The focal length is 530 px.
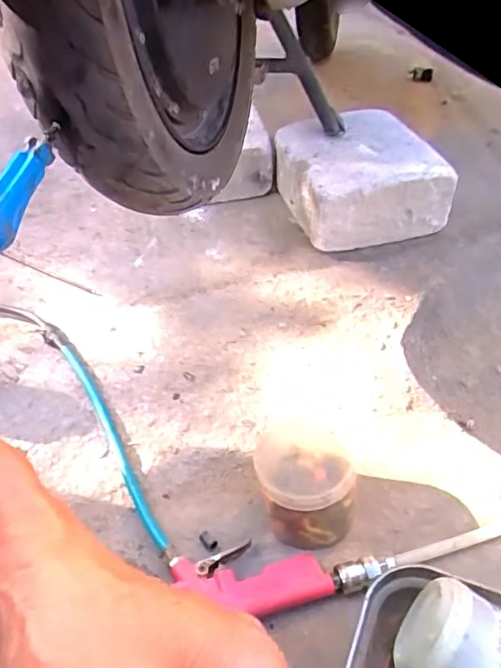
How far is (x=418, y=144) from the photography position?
77.2cm

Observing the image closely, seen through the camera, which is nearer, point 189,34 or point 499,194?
point 189,34

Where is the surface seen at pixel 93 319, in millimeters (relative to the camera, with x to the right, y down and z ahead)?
(-198, -19, 669)

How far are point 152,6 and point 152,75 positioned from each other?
0.05 meters

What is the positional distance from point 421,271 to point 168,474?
419 millimetres

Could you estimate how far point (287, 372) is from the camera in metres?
0.59

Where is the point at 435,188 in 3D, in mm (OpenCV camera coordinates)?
(242, -191, 697)

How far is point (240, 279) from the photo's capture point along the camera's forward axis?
710 millimetres

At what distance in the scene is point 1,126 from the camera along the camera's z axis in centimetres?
105.2

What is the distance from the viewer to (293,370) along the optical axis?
59.2 cm

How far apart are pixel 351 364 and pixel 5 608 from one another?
18.17 inches

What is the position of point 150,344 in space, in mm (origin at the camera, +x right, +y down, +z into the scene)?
(-118, 12, 628)

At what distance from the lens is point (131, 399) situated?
22.63 inches

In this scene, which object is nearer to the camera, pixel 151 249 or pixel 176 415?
pixel 176 415

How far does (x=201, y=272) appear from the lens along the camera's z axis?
72.0 cm

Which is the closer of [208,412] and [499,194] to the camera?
[208,412]

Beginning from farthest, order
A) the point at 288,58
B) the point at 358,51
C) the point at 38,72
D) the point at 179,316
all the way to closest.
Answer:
the point at 358,51 → the point at 288,58 → the point at 179,316 → the point at 38,72

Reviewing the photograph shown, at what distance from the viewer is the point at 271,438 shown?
46.7 cm

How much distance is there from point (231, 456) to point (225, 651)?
34.7 centimetres

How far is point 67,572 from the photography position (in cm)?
18.5

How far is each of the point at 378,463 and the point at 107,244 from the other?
1.657ft

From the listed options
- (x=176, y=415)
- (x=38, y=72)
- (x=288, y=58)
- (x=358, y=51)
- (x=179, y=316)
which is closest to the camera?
(x=38, y=72)

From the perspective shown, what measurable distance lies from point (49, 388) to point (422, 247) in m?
0.52
